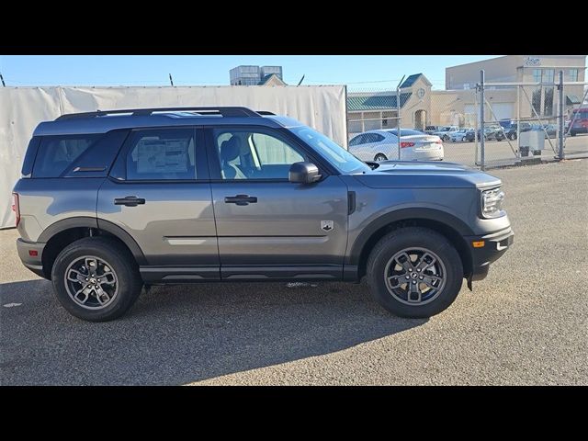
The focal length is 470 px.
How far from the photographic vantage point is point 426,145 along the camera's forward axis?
1445 cm

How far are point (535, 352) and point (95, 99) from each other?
29.0 ft

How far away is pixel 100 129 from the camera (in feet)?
15.1

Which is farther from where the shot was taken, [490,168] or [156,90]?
[490,168]

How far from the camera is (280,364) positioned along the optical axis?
11.9ft

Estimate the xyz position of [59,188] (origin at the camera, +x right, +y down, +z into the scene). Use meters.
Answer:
(-2.25, -0.30, 4.51)

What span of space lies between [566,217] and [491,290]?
401cm

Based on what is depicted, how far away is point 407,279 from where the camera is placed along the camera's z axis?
4.33 meters

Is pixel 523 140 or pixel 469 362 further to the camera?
pixel 523 140

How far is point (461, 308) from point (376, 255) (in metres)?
1.03

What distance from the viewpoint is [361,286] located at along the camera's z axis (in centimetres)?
531

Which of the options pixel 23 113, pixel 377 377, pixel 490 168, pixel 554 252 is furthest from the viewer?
pixel 490 168

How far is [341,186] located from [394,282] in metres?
1.02

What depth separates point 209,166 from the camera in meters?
4.45

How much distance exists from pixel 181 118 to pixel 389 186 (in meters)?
2.10

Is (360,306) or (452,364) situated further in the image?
(360,306)

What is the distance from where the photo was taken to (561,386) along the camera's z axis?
3156 millimetres

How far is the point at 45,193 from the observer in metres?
4.51

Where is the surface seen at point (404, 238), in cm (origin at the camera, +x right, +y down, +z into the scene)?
(100, 16, 425)

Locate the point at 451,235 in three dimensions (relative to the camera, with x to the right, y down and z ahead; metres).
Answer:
(1.46, 0.14, 4.36)

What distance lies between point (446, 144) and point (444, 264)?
3270cm

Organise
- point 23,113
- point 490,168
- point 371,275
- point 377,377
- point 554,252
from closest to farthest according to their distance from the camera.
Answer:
point 377,377, point 371,275, point 554,252, point 23,113, point 490,168

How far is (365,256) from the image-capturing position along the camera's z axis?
4445 millimetres
